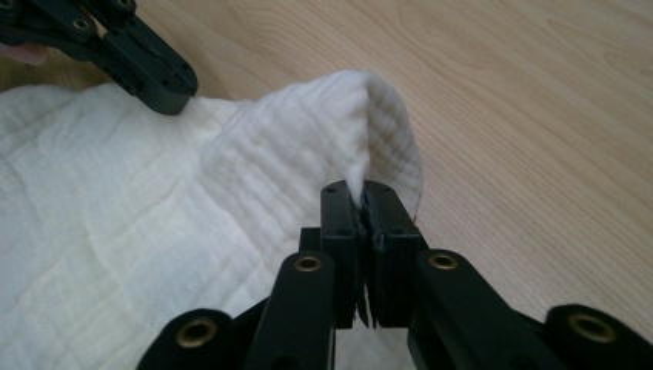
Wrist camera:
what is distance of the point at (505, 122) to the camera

Approximately 6.8 inches

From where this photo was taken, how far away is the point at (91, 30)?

Approximately 5.4 inches

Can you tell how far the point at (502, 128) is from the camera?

Approximately 6.8 inches

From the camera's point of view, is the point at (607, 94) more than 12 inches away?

No

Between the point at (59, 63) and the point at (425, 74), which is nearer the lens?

The point at (425, 74)

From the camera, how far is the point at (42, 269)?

Approximately 5.8 inches

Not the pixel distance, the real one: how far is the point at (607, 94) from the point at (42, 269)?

Approximately 11.5 inches

